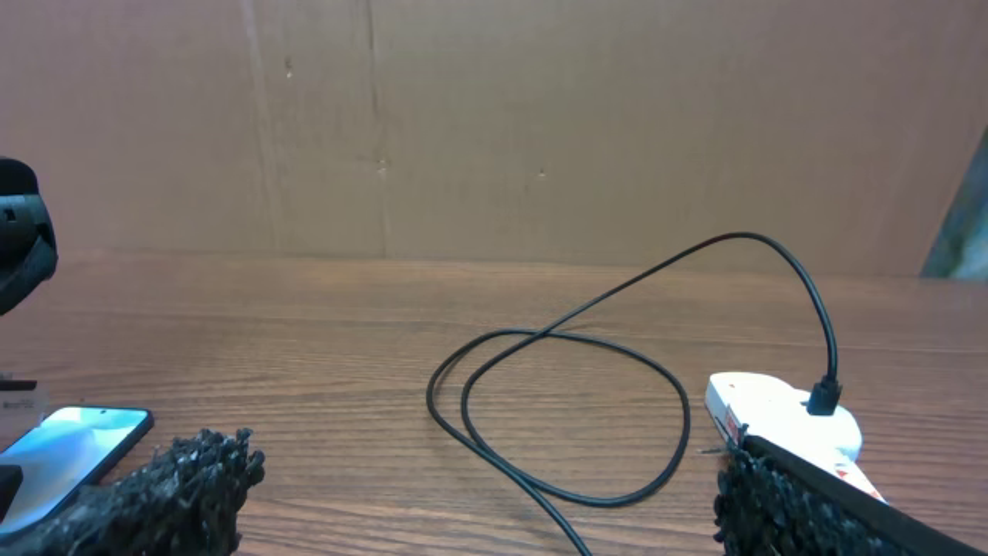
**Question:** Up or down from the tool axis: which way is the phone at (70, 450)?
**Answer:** down

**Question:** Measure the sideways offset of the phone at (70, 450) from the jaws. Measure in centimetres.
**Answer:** left: 27.8 centimetres

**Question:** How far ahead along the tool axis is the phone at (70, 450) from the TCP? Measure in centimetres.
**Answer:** 17.6 centimetres

